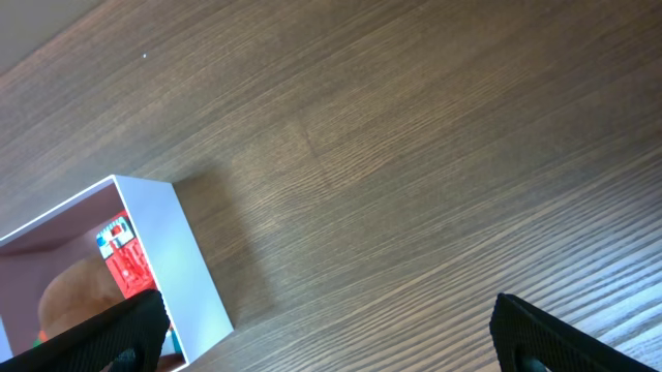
distance from fingertips to the red toy seen at 122,253 in mm? Number only. -> 316
